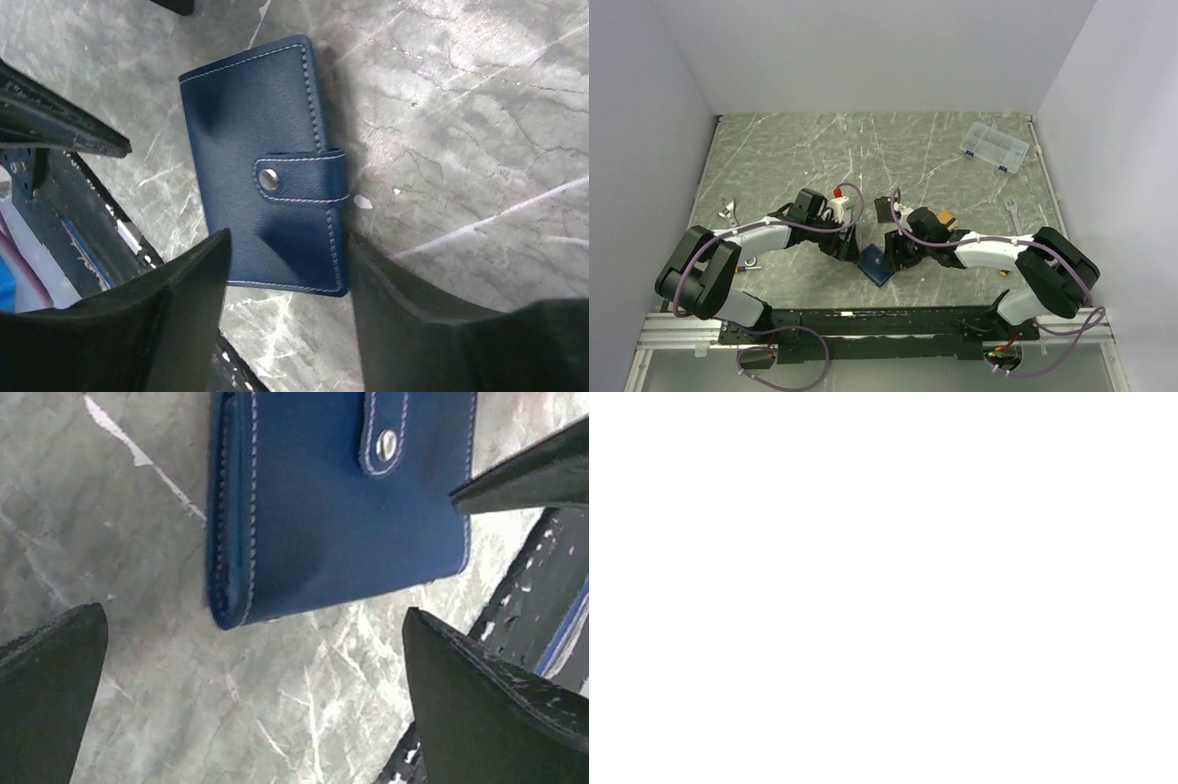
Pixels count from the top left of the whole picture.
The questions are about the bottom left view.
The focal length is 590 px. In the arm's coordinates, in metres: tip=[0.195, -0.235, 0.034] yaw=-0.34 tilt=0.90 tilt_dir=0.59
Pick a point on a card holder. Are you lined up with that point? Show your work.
Card holder: pixel (338, 482)
Where the gripper would land, going straight down: (206, 599)
Offset right in the picture ≈ 0.038 m
Offset up in the picture ≈ 0.033 m
Picture right, in the arm's axes = (cos(yaw), sin(yaw)) = (cos(-0.34), sin(-0.34)) = (0.943, -0.333)
Picture up, in the arm's axes = (-sin(yaw), cos(yaw)) = (0.333, 0.943)
Move = offset right × picture right + offset up × picture up = 0.038 × (0.943, -0.333) + 0.033 × (0.333, 0.943) = (0.047, 0.018) m
New position = tip + move = (0.195, -0.235) + (0.047, 0.018) = (0.242, -0.217) m
Distance to move = √(0.047² + 0.018²) = 0.050 m
Lined up (within 0.02 m)? 0.050 ≥ 0.02, so no
